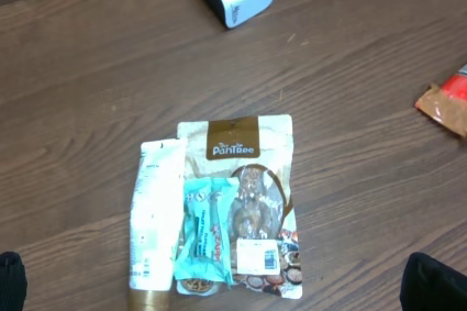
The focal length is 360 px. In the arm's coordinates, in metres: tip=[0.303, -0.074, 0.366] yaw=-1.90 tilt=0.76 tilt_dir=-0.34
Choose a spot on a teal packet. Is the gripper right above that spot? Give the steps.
Teal packet: at (202, 263)
Going straight down, the gripper lands at: (201, 262)
Gap right in the image ≈ 0.001 m
Gap up in the image ≈ 0.000 m
Image right, in the arm's axes = (cos(yaw), sin(yaw)) = (cos(-1.90), sin(-1.90)) = (-0.323, -0.946)
Image up, in the arm's axes = (-sin(yaw), cos(yaw)) = (0.946, -0.323)
Move = gap right * image right + gap up * image up = 0.001 * (-0.323, -0.946) + 0.000 * (0.946, -0.323) = (0.000, -0.001) m
Target = tip + move = (0.303, -0.074) + (0.000, -0.001) = (0.303, -0.075) m
Distance to move = sqrt(0.000^2 + (-0.001)^2) = 0.001 m
Lined up (within 0.02 m)? 0.001 < 0.02, so yes
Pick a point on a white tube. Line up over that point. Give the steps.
White tube: at (156, 206)
Going straight down, the gripper lands at: (201, 262)
Gap right in the image ≈ -0.057 m
Gap up in the image ≈ 0.068 m
Image right, in the arm's axes = (cos(yaw), sin(yaw)) = (cos(-1.90), sin(-1.90)) = (-0.323, -0.946)
Image up, in the arm's axes = (-sin(yaw), cos(yaw)) = (0.946, -0.323)
Move = gap right * image right + gap up * image up = -0.057 * (-0.323, -0.946) + 0.068 * (0.946, -0.323) = (0.083, 0.032) m
Target = tip + move = (0.303, -0.074) + (0.083, 0.032) = (0.386, -0.042) m
Distance to move = sqrt(0.083^2 + 0.032^2) = 0.089 m
Already lined up (within 0.02 m)? 0.089 >= 0.02, so no
